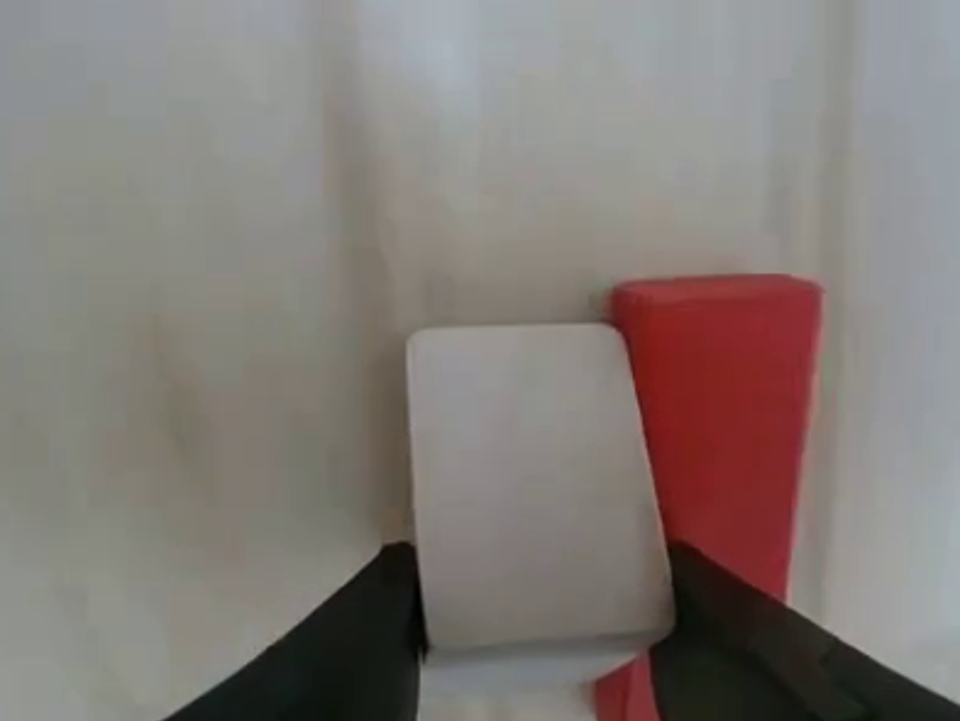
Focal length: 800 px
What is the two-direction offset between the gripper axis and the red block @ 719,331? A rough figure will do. Right by 2 cm, up by 3 cm.
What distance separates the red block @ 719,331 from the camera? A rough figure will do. 10 cm.
